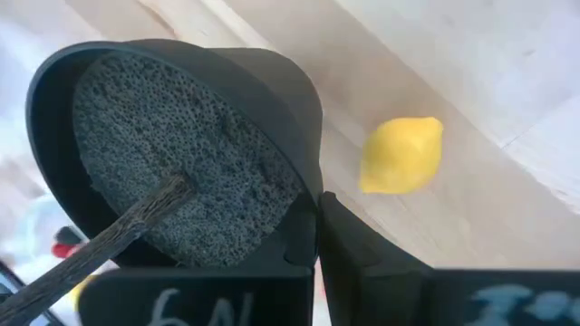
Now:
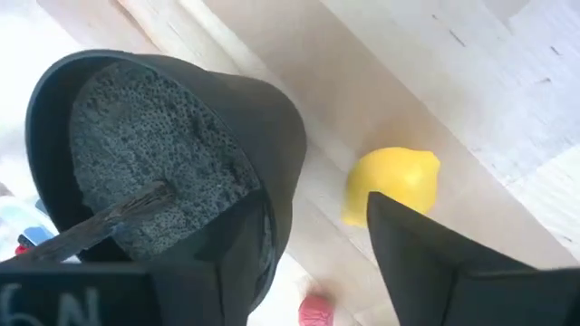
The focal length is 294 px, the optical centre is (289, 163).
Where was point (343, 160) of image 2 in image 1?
[355, 137]
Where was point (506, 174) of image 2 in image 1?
[502, 137]
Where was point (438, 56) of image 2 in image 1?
[435, 36]
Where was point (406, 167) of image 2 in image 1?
[413, 134]
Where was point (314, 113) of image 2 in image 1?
[326, 96]
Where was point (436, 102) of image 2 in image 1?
[436, 77]
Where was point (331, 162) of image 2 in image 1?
[344, 139]
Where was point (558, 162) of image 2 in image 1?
[548, 123]
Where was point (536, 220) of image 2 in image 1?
[532, 177]
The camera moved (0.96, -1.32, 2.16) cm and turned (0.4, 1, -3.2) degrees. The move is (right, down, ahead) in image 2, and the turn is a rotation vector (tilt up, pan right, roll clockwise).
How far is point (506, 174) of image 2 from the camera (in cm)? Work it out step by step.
Match in image 1: (502, 137)
Lens distortion: small
With the camera's turn undone = (502, 137) rotated by (-0.4, -1, 3.2) degrees = (495, 151)
Disparity in y = 151 - 174 = -23 px
Pixels from centre = 151 - 163 = -12 px
Depth = (focal length × move down - pixels from centre × move ahead) / disparity = (294 × (-1.32) - (-12) × 2.16) / (-23) = (-388.08 - (-25.92)) / (-23) = -362.16 / (-23) = 15.7 cm
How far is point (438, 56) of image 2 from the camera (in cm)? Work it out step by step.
Match in image 1: (435, 36)
Lens distortion: small
With the camera's turn undone = (435, 36) rotated by (-0.4, -1, 3.2) degrees = (435, 48)
Disparity in y = 48 - 56 = -8 px, too small to triangulate
Depth ≈ 15.2 cm
